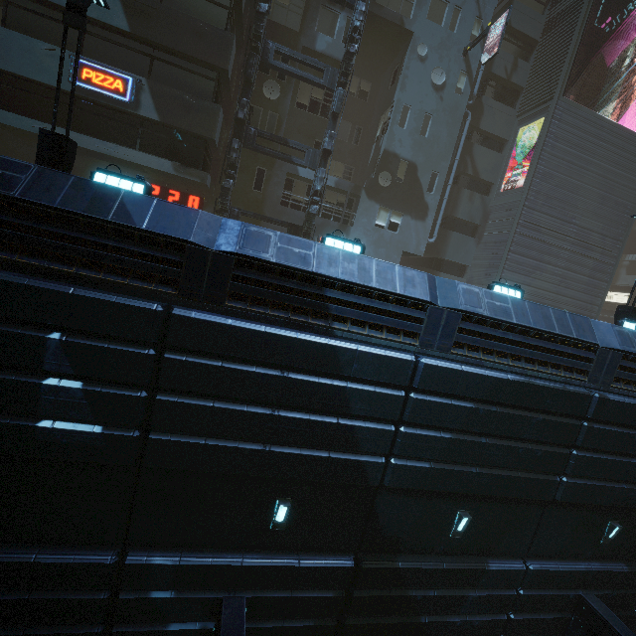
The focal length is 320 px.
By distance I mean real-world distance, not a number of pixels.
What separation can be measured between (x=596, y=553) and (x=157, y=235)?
1706 cm

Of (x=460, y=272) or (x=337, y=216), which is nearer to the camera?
(x=337, y=216)

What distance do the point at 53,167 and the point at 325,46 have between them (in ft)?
53.8

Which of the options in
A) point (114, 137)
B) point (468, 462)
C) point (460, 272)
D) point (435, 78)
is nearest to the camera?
point (468, 462)

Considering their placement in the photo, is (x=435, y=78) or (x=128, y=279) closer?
(x=128, y=279)

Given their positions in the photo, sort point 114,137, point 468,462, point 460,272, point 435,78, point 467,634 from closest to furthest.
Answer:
point 468,462 → point 467,634 → point 114,137 → point 435,78 → point 460,272

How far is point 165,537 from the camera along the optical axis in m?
7.67

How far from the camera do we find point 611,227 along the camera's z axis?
21969 millimetres

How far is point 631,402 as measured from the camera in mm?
9820

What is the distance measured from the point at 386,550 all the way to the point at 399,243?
16.5m

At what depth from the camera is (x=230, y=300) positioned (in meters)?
7.22

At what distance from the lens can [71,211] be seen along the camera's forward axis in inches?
249

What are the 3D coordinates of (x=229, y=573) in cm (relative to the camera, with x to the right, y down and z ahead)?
(-223, 642, 797)

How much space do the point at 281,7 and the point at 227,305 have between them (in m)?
18.8

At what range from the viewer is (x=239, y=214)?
54.0 ft

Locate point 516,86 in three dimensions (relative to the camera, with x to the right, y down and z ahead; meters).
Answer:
(13.76, -16.04, 22.08)

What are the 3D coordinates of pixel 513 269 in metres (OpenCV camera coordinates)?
(12.88, -3.18, 20.97)

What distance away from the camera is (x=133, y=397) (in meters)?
6.71

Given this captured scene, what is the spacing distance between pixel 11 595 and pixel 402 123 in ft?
81.5

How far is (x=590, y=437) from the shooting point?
9719mm

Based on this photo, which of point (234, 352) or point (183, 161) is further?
point (183, 161)

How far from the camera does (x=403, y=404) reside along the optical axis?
27.4 feet

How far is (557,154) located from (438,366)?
20.6m
